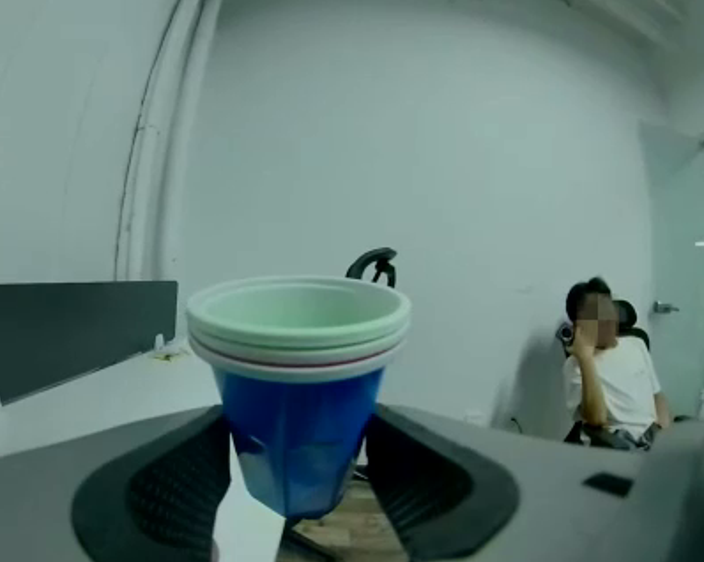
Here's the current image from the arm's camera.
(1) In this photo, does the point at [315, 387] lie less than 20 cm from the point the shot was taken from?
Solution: Yes
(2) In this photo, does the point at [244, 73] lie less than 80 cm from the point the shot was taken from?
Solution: No
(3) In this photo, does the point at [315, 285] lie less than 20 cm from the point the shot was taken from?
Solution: Yes
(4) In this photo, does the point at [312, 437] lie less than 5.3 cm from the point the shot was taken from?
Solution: No
